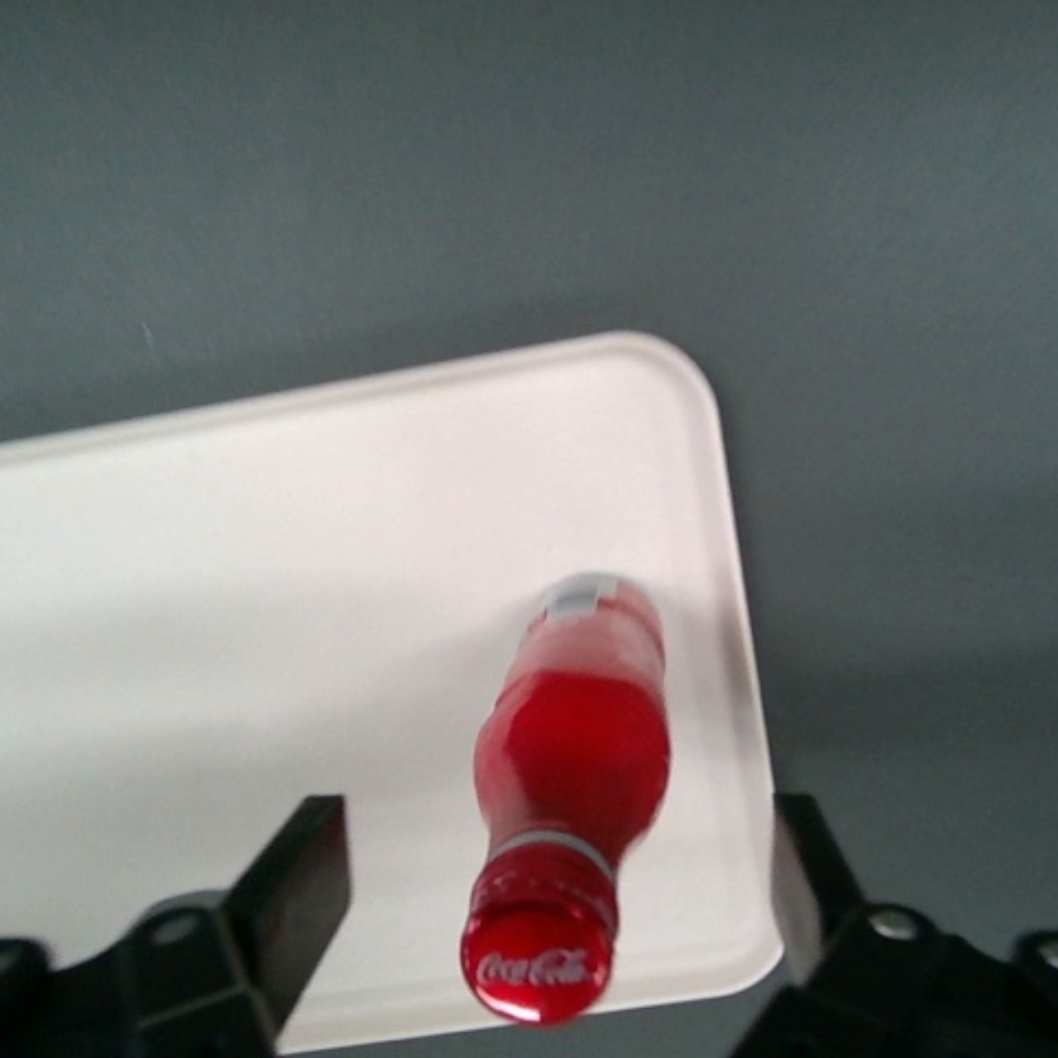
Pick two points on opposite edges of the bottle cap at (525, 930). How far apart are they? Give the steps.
True size: about 2.6 cm
Edges: (469, 918), (611, 948)
Size in pixels = sqrt((611 - 469)^2 + (948 - 918)^2) = 145 px
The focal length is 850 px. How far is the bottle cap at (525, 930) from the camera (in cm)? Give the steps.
Depth = focal length * true size / size in pixels = 850 * 2.6 / 145 = 15.2 cm
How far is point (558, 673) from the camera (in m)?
0.216
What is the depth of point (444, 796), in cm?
34.1
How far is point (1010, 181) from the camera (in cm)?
29.9
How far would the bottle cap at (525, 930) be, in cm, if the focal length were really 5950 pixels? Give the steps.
Depth = focal length * true size / size in pixels = 5950 * 2.6 / 145 = 106.7 cm
